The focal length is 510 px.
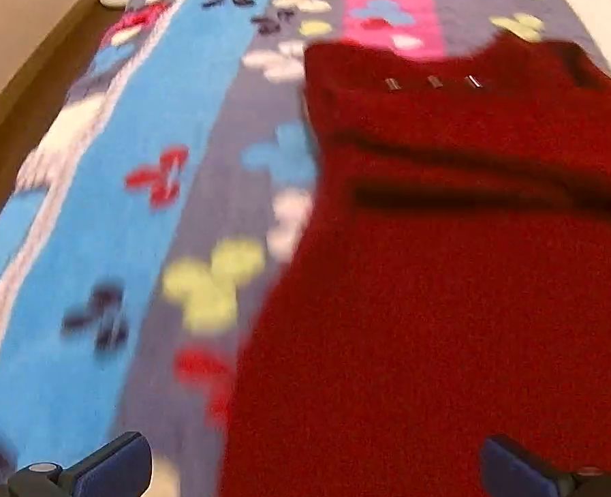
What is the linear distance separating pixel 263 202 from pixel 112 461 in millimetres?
272

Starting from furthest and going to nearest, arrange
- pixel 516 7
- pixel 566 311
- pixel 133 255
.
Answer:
pixel 516 7
pixel 133 255
pixel 566 311

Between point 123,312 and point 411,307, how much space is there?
18.2 cm

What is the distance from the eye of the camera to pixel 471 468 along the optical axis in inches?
9.22

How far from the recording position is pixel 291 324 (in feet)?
0.937

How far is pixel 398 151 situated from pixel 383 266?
0.290 feet

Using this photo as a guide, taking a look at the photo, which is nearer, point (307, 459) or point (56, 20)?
point (307, 459)

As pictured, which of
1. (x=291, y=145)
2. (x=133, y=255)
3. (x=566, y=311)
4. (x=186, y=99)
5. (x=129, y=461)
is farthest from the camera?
(x=186, y=99)

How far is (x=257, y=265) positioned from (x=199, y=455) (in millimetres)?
129

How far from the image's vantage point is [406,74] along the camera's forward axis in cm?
40.8

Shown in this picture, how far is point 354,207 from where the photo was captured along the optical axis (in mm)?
340

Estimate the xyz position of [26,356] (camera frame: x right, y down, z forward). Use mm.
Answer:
(-187, 66, 298)

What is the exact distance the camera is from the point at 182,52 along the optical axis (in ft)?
1.680

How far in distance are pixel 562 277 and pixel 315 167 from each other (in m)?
0.198

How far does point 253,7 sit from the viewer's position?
57.6 cm

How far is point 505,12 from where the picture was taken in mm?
565

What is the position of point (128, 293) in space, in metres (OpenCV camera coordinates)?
(-0.118, 0.028, 0.324)

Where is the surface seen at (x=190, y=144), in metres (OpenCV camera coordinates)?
(-0.096, -0.089, 0.414)

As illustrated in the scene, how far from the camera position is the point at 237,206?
0.366 meters

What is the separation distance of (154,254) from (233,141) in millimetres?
125

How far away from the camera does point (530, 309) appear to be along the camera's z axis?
0.289 meters

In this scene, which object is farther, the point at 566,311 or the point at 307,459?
the point at 566,311

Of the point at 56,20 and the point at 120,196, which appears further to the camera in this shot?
the point at 56,20
